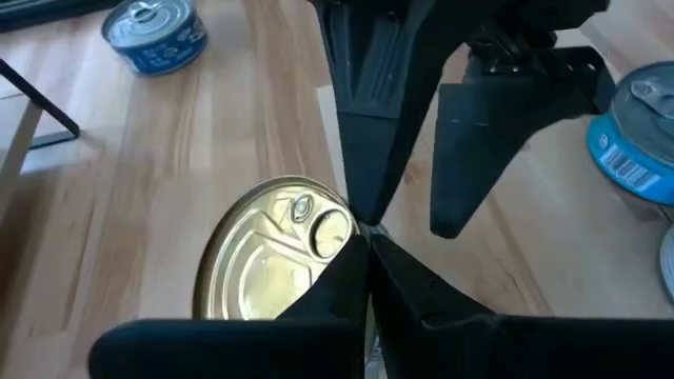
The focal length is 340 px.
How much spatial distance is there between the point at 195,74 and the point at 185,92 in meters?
0.023

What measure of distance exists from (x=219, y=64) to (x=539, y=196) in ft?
0.918

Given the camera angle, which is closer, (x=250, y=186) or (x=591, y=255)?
(x=591, y=255)

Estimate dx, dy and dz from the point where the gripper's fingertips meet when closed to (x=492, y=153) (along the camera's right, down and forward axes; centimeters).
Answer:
(5.3, -3.5, 3.0)

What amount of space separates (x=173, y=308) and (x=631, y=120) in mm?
285

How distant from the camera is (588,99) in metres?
0.138

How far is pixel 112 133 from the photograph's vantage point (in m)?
0.282

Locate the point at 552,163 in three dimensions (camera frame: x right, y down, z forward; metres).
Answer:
(0.136, -0.019, 0.217)

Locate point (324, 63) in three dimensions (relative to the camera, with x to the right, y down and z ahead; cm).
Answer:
(-1.2, -11.1, 29.2)

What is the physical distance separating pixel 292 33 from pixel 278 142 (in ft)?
0.427

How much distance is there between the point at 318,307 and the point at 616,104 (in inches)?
8.89

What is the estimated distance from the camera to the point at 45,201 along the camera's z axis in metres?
0.253

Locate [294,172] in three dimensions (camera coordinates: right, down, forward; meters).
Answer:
(-0.031, -0.014, 0.239)

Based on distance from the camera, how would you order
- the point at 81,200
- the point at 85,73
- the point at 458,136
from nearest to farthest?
the point at 458,136 → the point at 81,200 → the point at 85,73

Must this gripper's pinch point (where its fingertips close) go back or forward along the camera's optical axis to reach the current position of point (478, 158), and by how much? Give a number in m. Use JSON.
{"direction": "forward", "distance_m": 0.034}

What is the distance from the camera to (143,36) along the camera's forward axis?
0.958 feet

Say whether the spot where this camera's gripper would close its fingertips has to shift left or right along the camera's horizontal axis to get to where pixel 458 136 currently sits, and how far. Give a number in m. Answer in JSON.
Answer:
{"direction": "right", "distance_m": 0.043}

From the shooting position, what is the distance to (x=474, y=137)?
0.146 m

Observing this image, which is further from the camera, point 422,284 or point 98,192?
point 98,192

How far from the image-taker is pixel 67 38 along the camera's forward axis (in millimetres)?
364

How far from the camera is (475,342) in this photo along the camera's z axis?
4.1 centimetres

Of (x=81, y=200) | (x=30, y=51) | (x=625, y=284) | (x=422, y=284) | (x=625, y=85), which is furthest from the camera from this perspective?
(x=30, y=51)

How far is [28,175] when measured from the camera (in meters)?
0.269

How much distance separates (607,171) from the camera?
204 millimetres

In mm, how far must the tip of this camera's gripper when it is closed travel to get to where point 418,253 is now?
98

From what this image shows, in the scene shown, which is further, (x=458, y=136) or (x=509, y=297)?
(x=509, y=297)

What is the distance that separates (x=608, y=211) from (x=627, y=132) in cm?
4.5
